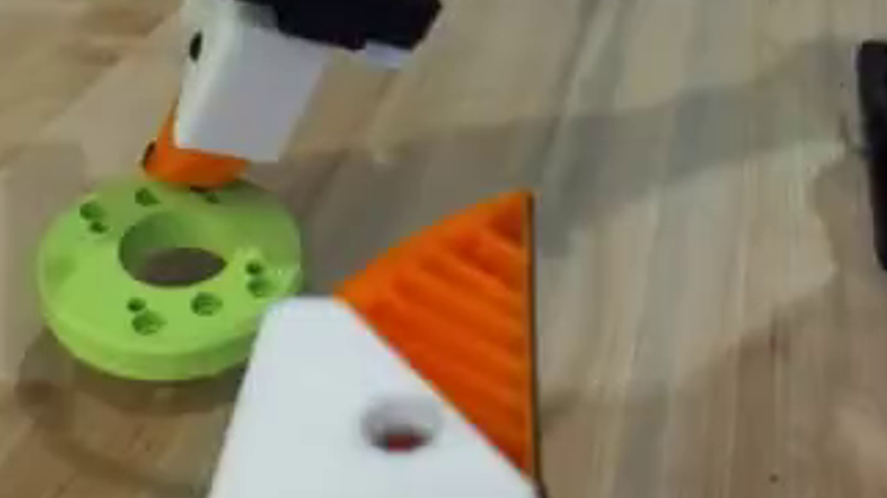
- width across the bright green disc (centimeters): 8.4
- the bright green disc depth from viewpoint (centimeters): 37.6
